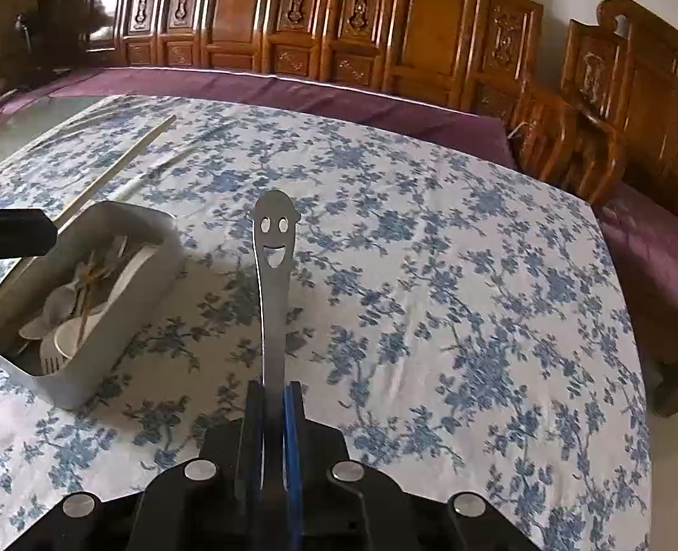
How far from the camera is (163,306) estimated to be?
1.123 ft

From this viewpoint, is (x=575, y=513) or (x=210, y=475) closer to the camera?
(x=210, y=475)

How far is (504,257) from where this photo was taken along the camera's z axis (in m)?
0.46

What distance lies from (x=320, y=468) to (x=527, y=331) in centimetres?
36.3

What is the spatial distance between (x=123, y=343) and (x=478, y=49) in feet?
4.18

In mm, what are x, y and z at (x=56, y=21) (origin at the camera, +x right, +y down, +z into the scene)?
(-1339, -1352, 1273)

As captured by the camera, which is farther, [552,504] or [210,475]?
[552,504]

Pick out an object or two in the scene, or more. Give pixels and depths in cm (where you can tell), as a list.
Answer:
- chopstick [109,171]
- steel spoon [271,283]: 14.4 cm
- grey metal utensil box [123,341]: 29.6 cm

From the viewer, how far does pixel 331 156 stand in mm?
583

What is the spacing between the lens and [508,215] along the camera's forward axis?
1.762 feet

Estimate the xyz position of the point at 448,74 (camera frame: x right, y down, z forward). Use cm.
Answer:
(37.9, -65.2, 112.3)

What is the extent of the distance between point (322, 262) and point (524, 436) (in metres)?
0.27

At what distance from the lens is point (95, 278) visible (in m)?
0.34

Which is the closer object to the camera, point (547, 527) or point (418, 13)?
point (547, 527)

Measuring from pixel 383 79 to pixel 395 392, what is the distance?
45.62 inches

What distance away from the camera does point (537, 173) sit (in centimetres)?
79.6

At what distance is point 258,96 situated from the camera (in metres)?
1.06

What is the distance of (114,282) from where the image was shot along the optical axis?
0.34 m
